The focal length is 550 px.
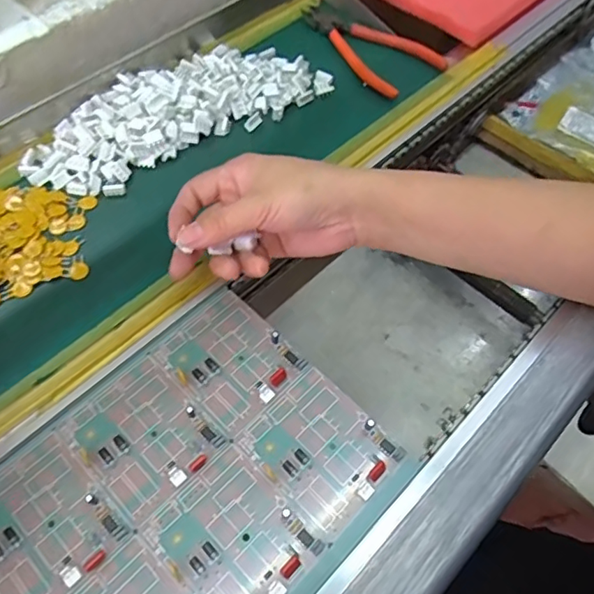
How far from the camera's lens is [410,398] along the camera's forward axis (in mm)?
469

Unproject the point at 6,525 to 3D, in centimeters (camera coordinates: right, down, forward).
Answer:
(-16.4, 12.9, 31.0)

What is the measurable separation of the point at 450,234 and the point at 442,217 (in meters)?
0.013

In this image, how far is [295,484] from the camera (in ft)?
1.079

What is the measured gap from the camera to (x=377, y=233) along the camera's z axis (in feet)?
1.146

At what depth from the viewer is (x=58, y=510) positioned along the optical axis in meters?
0.317

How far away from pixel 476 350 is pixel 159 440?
0.962 ft

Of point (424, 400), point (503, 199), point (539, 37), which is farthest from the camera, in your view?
point (539, 37)

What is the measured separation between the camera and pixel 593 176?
22.13 inches

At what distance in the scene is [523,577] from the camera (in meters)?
0.308

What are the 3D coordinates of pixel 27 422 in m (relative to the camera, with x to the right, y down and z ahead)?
(-0.166, 0.077, 0.337)

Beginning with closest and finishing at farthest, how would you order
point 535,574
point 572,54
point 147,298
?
point 535,574
point 147,298
point 572,54

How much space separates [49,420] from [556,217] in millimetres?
339

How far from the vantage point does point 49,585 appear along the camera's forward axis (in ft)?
0.973

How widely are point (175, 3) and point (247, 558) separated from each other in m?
0.471

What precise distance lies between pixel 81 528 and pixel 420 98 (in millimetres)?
415

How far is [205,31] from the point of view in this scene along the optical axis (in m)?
0.515

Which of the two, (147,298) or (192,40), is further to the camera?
(192,40)

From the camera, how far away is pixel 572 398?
1.147 feet

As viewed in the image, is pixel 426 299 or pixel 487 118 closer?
pixel 426 299

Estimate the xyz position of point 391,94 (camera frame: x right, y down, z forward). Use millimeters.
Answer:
(82, -177, 475)

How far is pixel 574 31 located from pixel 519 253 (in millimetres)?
393

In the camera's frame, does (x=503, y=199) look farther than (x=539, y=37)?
No
